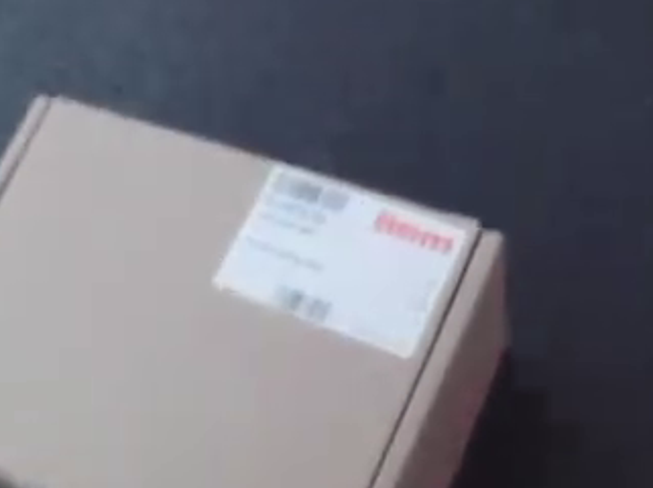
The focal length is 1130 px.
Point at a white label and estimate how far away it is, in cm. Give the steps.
Position in the image: (342, 257)
Edges: (245, 222), (441, 294)
Apparent span = √((441 - 245)² + (294 - 222)²) = 209 px
Actual span ≈ 6.6 cm
Depth = focal length · actual span / apparent span = 1130 · 6.6 / 209 = 35.7 cm
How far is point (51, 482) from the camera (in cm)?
32.5
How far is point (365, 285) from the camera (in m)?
0.337
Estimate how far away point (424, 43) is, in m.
0.490
